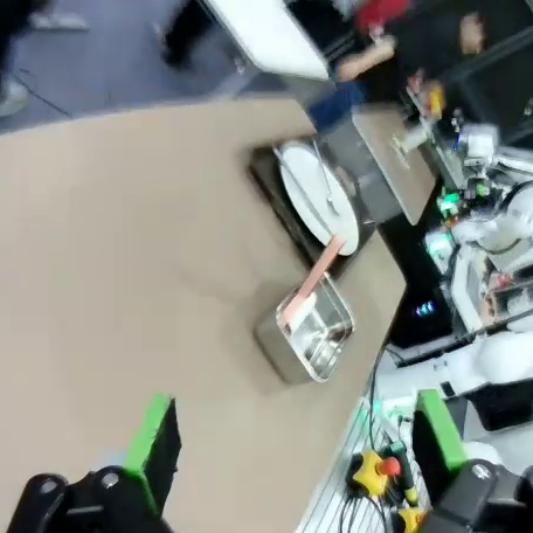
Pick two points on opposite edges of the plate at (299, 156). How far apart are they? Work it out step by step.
Real span ≈ 26.6 cm
Opposite edges: (285, 144), (353, 252)
Span in the image = sqrt((353 - 285)^2 + (252 - 144)^2) = 128 px
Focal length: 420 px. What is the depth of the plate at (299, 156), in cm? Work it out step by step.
Depth = focal length * real span / span in the image = 420 * 26.6 / 128 = 87.3 cm
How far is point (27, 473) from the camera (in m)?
0.280
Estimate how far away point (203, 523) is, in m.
0.392
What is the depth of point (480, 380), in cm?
92.4
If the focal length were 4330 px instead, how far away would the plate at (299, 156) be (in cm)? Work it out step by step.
Depth = focal length * real span / span in the image = 4330 * 26.6 / 128 = 899.8 cm
